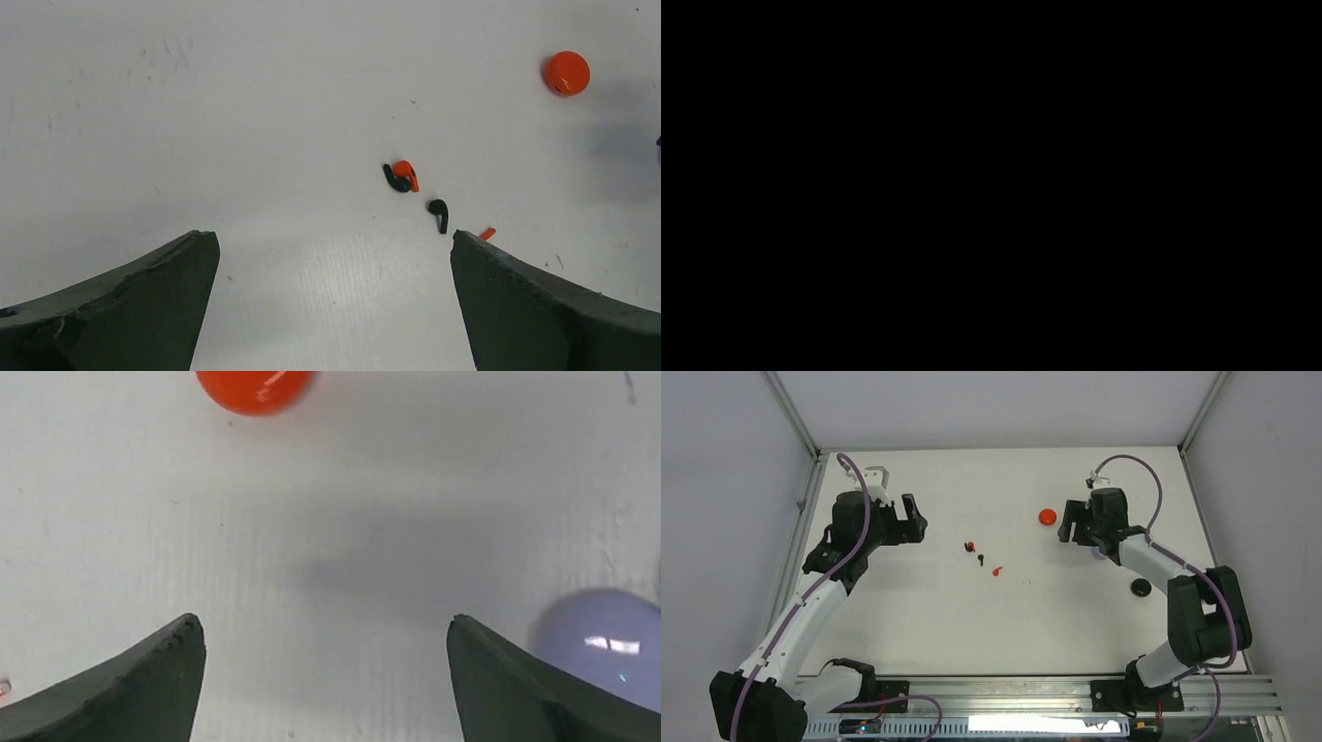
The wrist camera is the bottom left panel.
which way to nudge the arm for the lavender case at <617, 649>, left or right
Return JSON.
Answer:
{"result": "right"}
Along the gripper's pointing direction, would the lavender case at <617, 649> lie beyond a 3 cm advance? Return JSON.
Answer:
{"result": false}
